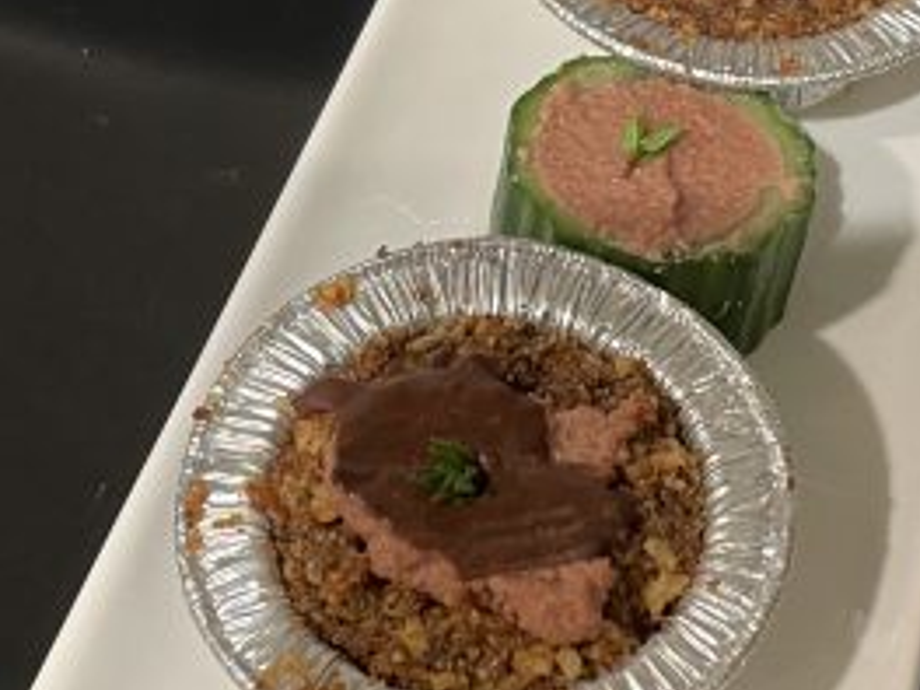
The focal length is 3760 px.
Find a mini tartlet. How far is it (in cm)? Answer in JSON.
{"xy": [480, 513], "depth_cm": 48.4}
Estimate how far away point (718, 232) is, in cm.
51.5
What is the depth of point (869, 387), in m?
0.521
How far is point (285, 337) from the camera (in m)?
0.507
